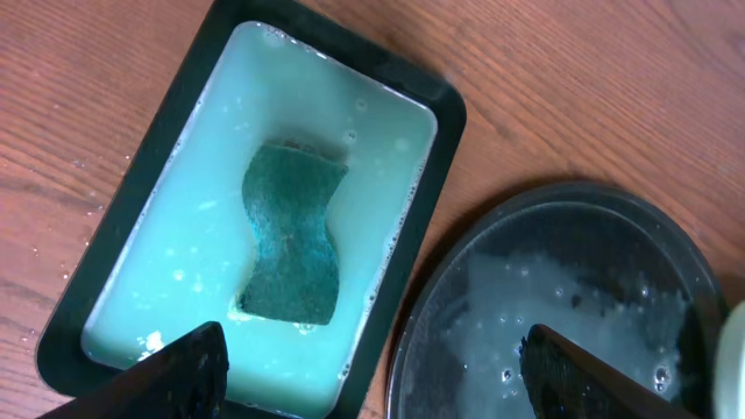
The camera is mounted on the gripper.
how much further does the gripper need to advance to be level with the black tray at pixel [73, 376]
Use cm. Digits only.
8.1
Could you work out how far sideways the hand needs to shift to line up with the black tray at pixel [73, 376]? Use cm. Digits only. Use signs: + is left.
+17.4
What's the approach-axis offset to the dark green sponge at pixel [293, 178] from the fingertips? Use cm. Digits only.
16.3
Along the gripper frame's vertical axis, how far is the black tray at pixel [73, 376] from where the gripper points? Use cm. Digits only. Positive means up.
-11.0
The dark green sponge at pixel [293, 178] is on the left or the right of the end effector?
left
